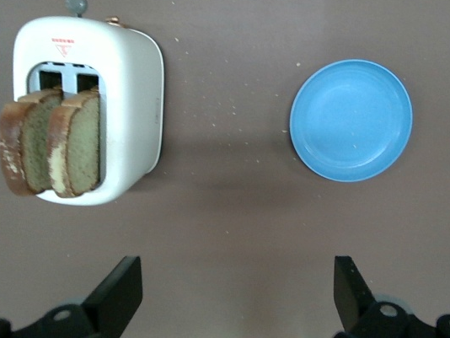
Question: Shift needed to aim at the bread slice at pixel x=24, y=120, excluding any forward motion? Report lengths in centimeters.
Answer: left 21.7, then up 6.7

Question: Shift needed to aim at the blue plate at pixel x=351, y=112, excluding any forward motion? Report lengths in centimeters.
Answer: right 16.1, then up 7.3

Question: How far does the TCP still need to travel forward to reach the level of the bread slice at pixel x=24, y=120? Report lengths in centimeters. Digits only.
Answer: 15.4

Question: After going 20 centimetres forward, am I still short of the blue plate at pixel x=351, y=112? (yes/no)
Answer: Yes

